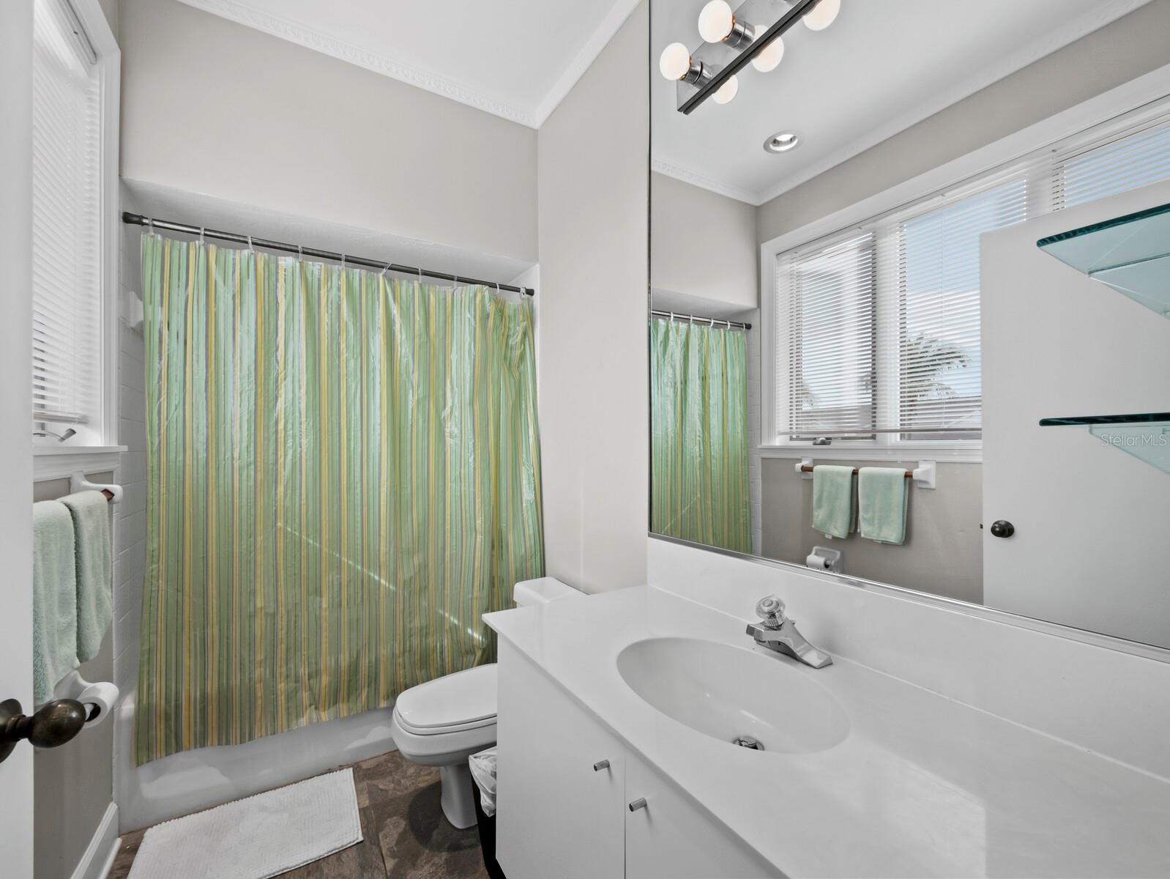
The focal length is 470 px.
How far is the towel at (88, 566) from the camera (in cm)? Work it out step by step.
Endpoints: (77, 492), (95, 656)
True span ≈ 37.4 cm
Span in pixels = √((95 - 77)² + (656 - 492)²) = 165 px
Distance from the camera = focal length × true span / span in pixels = 470 × 37.4 / 165 = 106.5 cm
